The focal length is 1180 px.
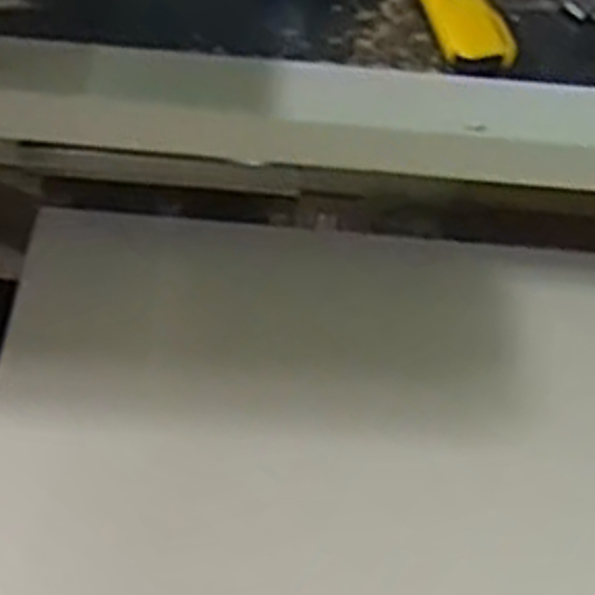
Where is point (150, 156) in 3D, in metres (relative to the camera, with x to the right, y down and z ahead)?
(-0.074, -0.071, 0.590)

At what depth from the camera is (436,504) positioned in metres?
0.586

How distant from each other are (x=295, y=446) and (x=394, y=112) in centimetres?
17.2

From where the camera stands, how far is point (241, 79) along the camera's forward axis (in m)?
0.570

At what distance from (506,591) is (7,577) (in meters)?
0.239

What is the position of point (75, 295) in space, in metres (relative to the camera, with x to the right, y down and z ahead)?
(-0.116, -0.001, 0.616)

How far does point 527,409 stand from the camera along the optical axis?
0.599 metres

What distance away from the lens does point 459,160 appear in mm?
557

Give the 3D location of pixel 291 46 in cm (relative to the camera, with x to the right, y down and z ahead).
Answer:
(-0.3, -12.4, 58.7)

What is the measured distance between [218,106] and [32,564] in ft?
0.772

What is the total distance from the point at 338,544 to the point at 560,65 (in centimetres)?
25.9

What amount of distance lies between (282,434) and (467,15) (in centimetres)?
22.5

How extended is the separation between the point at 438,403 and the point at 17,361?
21.5cm

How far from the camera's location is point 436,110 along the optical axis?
1.826ft

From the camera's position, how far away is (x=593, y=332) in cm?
61.4

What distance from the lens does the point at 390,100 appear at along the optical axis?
55.9cm

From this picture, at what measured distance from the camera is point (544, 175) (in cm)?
56.5

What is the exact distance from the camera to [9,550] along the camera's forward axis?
0.540 meters
